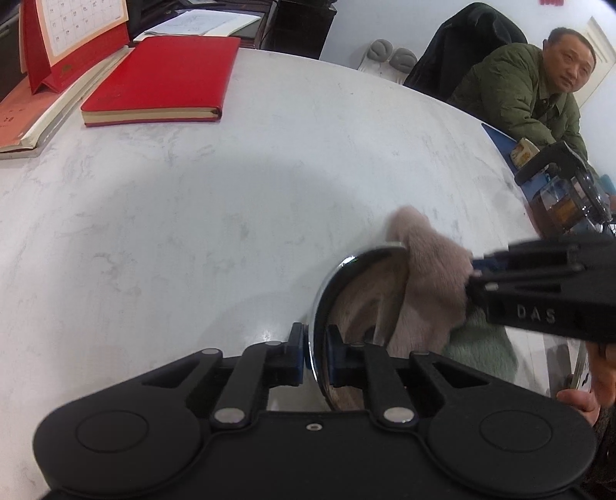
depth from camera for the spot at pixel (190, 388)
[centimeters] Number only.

6.8

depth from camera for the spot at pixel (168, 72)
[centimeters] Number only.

27.4

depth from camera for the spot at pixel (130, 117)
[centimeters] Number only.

24.0

